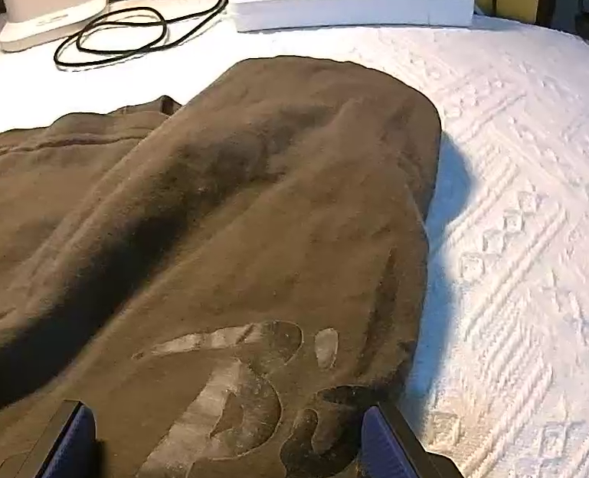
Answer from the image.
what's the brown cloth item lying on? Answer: a white textured cover
how far between the spot at (542, 25) and the garment at (93, 239)
In mm, please. Answer: about 398 mm
What's the distance to the spot at (514, 131) from the camera position? In mm, please. Answer: about 235 mm
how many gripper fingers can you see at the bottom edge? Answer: two
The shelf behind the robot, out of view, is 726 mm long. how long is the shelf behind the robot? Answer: The shelf behind the robot is 726 mm long.
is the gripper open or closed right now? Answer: open
For the spot at (374, 177) and the garment at (93, 239), whose distance to the camera is larger? Answer: the spot at (374, 177)
